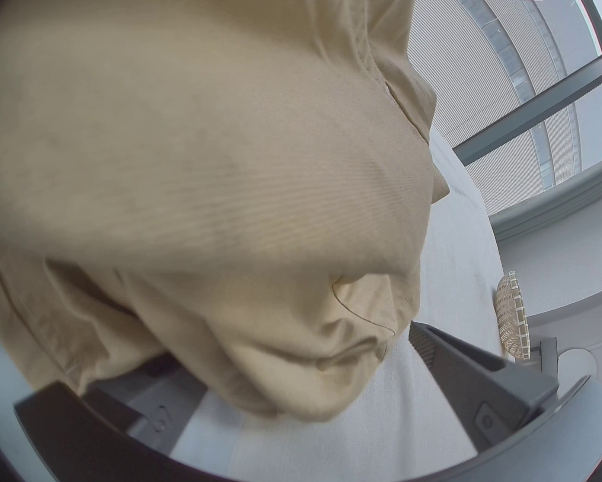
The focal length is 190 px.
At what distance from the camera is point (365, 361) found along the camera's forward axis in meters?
0.099

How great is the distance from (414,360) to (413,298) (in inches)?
2.44

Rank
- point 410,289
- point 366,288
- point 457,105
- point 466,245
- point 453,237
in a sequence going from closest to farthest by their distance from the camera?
point 366,288, point 410,289, point 453,237, point 466,245, point 457,105

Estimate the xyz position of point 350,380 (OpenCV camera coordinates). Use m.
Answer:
(0.024, 0.073, 0.086)

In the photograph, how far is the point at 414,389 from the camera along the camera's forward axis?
0.438ft

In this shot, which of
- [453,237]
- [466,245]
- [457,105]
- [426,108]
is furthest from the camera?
[457,105]

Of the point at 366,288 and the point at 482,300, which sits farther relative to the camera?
the point at 482,300

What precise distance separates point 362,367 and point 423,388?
11.9 cm

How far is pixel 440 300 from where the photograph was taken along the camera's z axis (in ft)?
0.670

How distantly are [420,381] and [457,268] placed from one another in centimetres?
22.3

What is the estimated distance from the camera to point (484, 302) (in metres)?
0.315

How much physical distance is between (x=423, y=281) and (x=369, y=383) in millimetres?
134

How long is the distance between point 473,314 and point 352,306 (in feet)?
1.087

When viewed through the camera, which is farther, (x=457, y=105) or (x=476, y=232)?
(x=457, y=105)

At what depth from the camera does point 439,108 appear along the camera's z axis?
854 millimetres

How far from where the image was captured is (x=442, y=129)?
0.965 meters

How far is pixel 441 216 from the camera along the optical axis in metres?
0.297

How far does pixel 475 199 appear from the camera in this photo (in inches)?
22.68

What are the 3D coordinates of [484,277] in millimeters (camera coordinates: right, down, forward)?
(484, 106, 374)

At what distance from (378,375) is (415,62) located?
53.00 inches

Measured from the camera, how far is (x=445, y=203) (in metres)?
0.338

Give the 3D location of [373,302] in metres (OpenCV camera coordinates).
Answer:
(0.048, 0.042, 0.121)

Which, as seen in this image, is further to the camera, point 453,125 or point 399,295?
point 453,125
